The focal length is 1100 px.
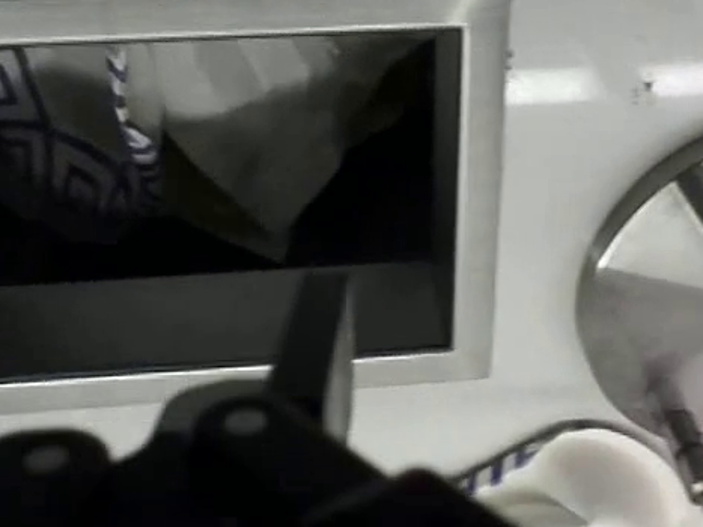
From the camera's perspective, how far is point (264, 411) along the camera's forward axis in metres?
0.119

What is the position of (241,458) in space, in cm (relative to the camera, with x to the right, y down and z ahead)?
(-1.1, 1.9, 11.1)

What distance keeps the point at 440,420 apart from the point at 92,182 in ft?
0.846

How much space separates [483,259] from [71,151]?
28.6 cm

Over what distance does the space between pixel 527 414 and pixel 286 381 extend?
399mm

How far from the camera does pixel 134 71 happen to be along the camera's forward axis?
1.884 feet

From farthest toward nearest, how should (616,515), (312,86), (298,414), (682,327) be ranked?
(312,86) > (616,515) > (682,327) > (298,414)

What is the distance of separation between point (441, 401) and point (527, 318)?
57 millimetres

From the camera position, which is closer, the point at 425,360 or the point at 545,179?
the point at 545,179

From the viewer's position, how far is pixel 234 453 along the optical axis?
0.368ft

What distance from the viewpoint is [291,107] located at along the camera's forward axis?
621 mm

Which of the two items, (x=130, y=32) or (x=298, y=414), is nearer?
(x=298, y=414)

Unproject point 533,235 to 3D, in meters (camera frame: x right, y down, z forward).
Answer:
(0.077, -0.012, 0.461)

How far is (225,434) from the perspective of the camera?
0.375ft

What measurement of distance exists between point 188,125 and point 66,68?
7.7cm

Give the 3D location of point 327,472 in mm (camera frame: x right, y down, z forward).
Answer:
(-2, 20, 107)

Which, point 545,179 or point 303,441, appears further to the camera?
point 545,179

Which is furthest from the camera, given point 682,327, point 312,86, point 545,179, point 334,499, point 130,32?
point 312,86

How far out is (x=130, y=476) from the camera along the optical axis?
0.382ft

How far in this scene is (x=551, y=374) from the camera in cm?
50.1

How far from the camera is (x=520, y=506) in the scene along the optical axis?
0.523 m

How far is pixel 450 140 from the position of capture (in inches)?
17.47

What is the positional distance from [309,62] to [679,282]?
25.1cm
